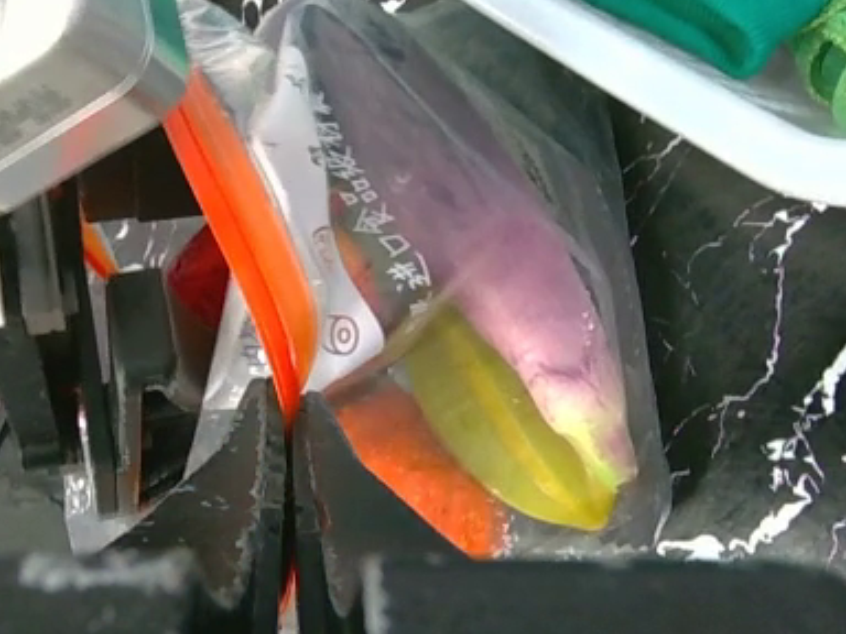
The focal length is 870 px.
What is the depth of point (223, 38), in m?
0.184
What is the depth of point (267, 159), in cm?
15.7
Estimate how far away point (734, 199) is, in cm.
28.8
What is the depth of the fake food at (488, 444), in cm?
21.5
